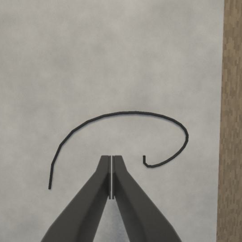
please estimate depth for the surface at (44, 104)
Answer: Around 246 millimeters.
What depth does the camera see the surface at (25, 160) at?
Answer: It's about 260 millimeters away.
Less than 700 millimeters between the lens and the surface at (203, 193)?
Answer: Yes.
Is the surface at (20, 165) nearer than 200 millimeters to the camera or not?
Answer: No.
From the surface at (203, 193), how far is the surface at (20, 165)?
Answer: ~290 millimeters
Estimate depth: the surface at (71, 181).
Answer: Maybe 269 millimeters.
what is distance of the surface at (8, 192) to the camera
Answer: About 268 millimeters from the camera.
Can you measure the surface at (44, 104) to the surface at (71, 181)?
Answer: About 126 millimeters, straight-line.
